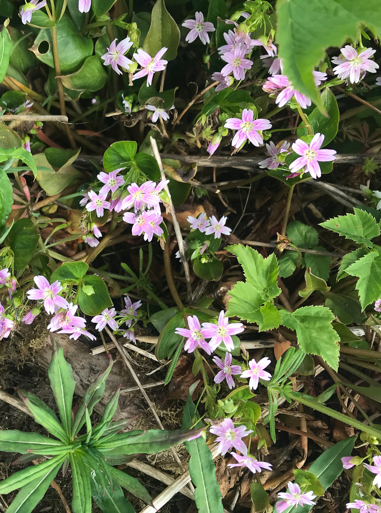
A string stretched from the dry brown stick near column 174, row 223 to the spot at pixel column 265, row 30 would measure 3.5 inches.
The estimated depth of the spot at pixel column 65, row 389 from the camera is 8.4 inches.
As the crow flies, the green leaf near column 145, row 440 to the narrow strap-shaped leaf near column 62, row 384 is 1.7 inches.
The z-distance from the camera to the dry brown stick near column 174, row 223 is 9.2 inches.
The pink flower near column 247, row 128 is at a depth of 8.2 inches.
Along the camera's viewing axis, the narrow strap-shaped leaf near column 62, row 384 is 8.4 inches out.
